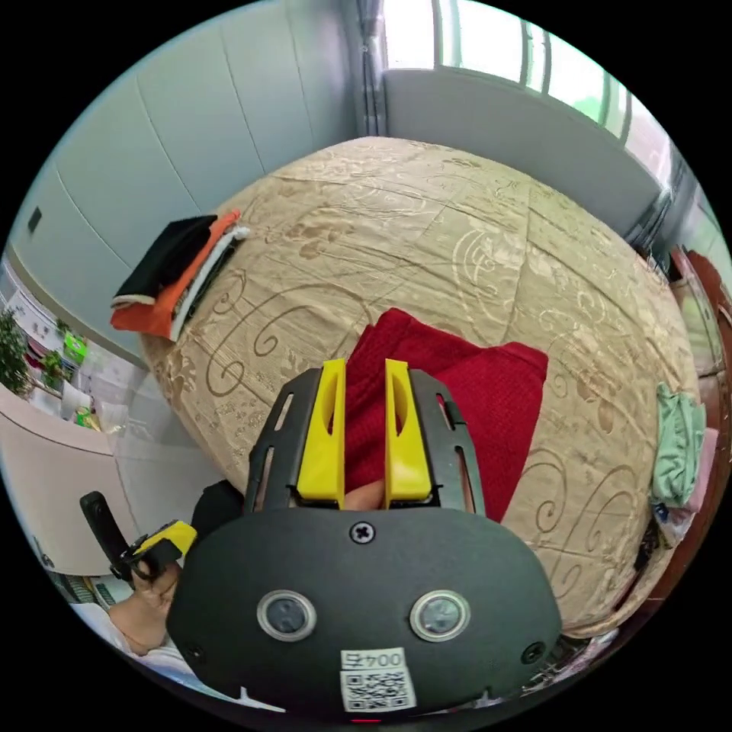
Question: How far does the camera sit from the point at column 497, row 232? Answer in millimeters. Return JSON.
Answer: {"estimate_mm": 425}

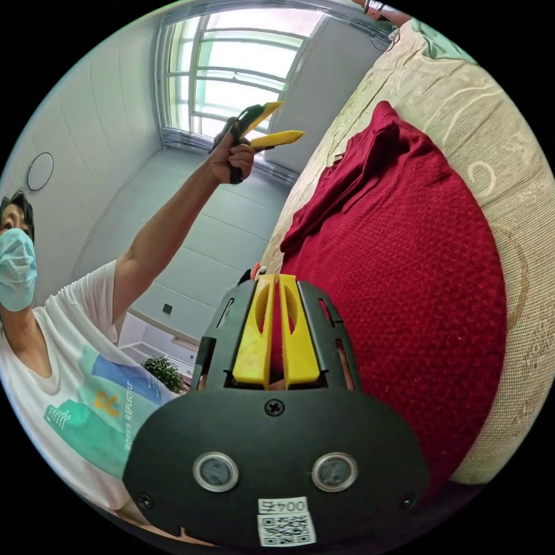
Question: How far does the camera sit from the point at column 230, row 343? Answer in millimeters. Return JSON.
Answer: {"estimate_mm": 71}

